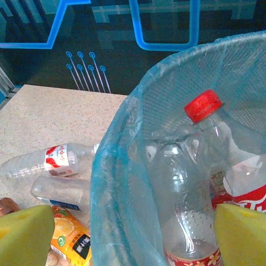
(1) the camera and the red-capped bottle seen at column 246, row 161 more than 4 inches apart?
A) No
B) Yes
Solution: B
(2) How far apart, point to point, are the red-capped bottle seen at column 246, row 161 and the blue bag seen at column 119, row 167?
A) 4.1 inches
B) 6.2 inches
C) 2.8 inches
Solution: A
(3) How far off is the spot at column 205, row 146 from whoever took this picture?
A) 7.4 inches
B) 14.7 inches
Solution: A
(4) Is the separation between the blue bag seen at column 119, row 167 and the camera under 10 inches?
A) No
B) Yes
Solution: B
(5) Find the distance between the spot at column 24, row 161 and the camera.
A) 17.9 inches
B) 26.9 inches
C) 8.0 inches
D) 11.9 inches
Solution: A
